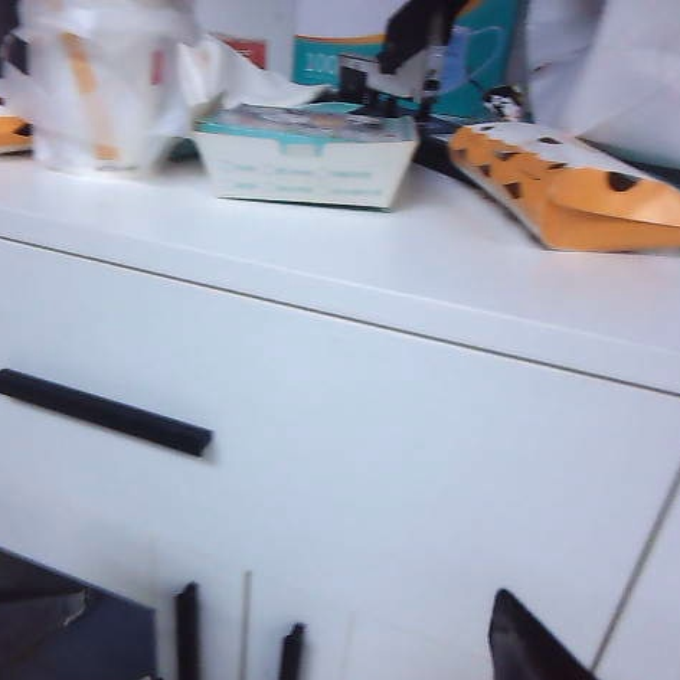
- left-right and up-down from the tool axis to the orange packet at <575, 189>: Right by 6 inches and down by 1 inch.
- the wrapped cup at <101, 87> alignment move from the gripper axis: Left by 4 inches and up by 0 inches.
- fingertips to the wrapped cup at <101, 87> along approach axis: 14 inches.
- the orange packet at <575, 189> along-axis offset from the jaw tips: 10 inches.
